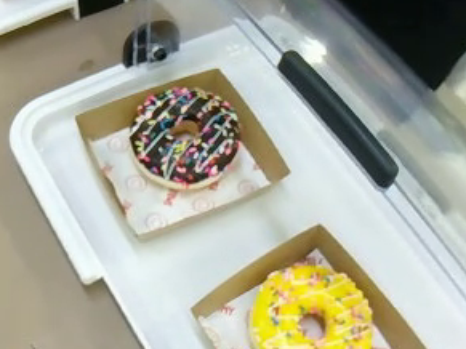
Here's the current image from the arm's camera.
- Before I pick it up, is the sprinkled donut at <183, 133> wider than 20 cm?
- no
